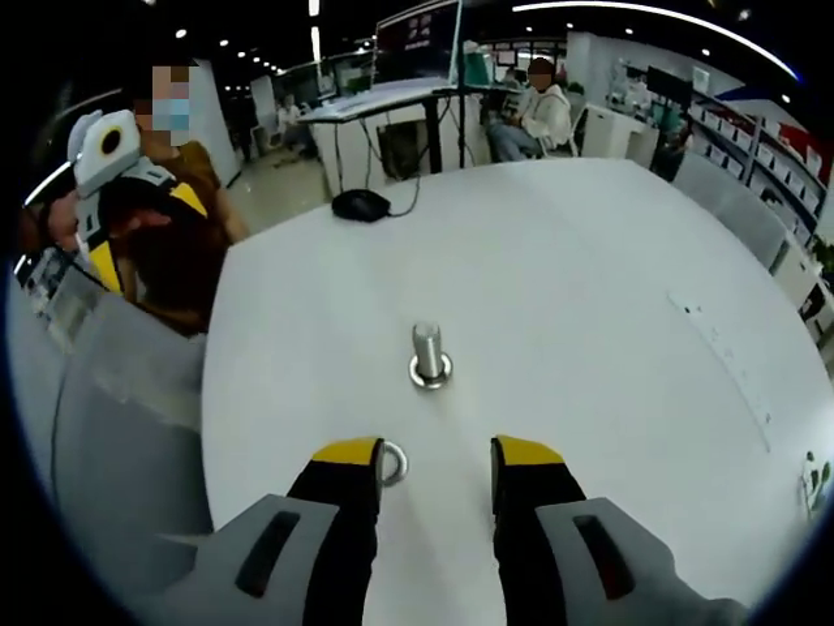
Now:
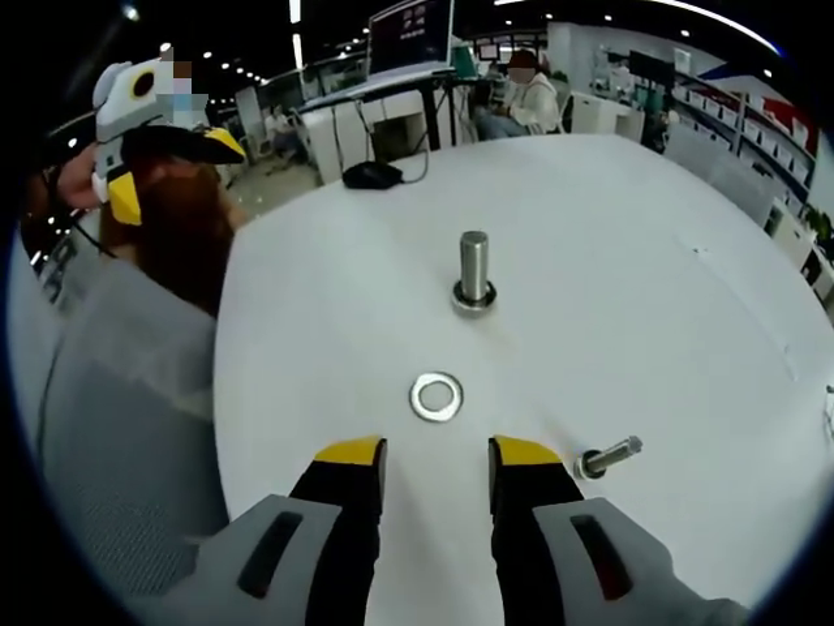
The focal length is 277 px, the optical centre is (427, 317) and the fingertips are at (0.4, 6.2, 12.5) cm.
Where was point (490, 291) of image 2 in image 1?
[449, 368]
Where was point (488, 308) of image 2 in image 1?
[445, 384]
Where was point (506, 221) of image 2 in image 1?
[489, 263]
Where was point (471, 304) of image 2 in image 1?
[427, 381]
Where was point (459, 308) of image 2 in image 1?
[418, 381]
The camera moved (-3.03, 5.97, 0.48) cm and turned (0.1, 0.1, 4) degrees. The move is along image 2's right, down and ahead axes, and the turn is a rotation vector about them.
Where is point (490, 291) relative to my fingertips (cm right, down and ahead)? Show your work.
Match in image 1: (449, 368)
Lens distortion: small
Corrected for the turn = (449, 368) rotated by (-0.1, -0.1, -4) degrees = (452, 367)
Parallax in y = 367 - 291 = 76 px
Pixels from centre = 367 - 317 = 50 px
Depth = (focal length · move down - pixels from centre · move ahead) / parallax = (277 · 5.97 - 50 · 0.48) / 76 = (1653.69 - 24) / 76 = 1629.69 / 76 = 21.4 cm
Right of the camera ≈ 5.0 cm
Down from the camera ≈ -2.1 cm
From the fingertips = (right, down, depth) - fingertips = (5.0, -2.1, 21.4) - (0.4, 6.2, 12.5) = (4.6, -8.3, 8.9) cm
Between the fingers? no
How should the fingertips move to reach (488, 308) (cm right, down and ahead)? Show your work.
Match in image 1: (445, 384)
Lens distortion: small
Corrected for the turn = (445, 384) rotated by (-0.1, -0.1, -4) degrees = (449, 383)
Parallax in y = 383 - 308 = 75 px
Pixels from centre = 383 - 317 = 66 px
Depth = (focal length · move down - pixels from centre · move ahead) / parallax = (277 · 5.97 - 66 · 0.48) / 75 = (1653.69 - 31.68) / 75 = 1622.01 / 75 = 21.6 cm
Right of the camera = (x - centre x) · depth / focal length = (488 - 427) · 21.6 / 277 = 4.8 cm
Down from the camera = (y - centre y) · depth / focal length = (308 - 317) · 21.6 / 277 = -0.7 cm
From the fingertips = (right, down, depth) - fingertips = (4.8, -0.7, 21.6) - (0.4, 6.2, 12.5) = (4.4, -6.9, 9.1) cm
Between the fingers? no
